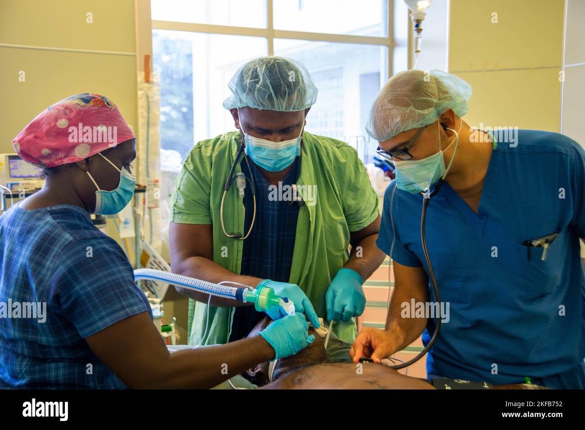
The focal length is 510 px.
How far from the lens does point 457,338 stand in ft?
4.70

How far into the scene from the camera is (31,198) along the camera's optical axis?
46.5 inches

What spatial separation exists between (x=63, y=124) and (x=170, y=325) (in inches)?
84.4

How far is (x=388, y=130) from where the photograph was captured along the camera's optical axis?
140 centimetres

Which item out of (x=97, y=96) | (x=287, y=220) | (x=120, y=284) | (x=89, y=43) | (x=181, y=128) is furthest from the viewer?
(x=181, y=128)

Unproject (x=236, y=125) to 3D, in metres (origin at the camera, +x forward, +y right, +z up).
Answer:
(1.82, -0.20, 0.32)

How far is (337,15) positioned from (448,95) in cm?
318

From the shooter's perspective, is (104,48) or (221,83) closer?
(104,48)

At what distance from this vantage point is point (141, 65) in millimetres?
3350

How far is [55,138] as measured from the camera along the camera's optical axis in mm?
1200

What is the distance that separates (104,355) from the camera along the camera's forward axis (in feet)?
3.54

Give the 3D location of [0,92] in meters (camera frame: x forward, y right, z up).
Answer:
(3.01, -1.74, 0.73)

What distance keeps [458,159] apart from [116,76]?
2583mm

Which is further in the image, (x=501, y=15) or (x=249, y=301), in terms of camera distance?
(x=501, y=15)

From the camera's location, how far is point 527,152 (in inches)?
54.7

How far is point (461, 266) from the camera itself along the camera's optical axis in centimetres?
142

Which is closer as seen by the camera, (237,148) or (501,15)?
(237,148)

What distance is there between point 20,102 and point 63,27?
53 cm

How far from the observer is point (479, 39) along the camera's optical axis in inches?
142

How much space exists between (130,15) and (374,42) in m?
2.12

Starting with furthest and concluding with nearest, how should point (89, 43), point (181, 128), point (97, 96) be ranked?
point (181, 128) → point (89, 43) → point (97, 96)

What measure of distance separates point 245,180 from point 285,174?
0.15 meters
